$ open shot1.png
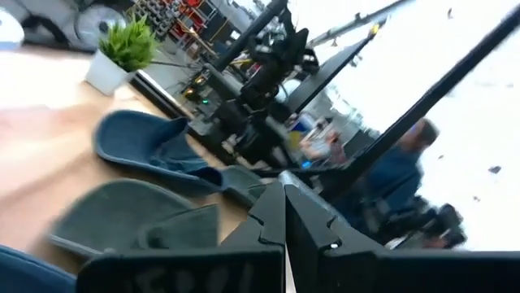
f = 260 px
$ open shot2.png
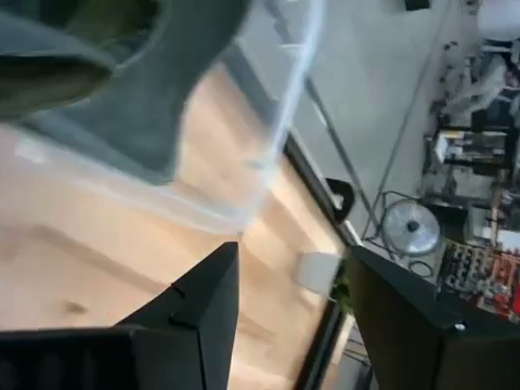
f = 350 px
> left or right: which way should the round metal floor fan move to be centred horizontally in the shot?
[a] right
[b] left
[b] left
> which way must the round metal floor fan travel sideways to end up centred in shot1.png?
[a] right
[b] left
[a] right
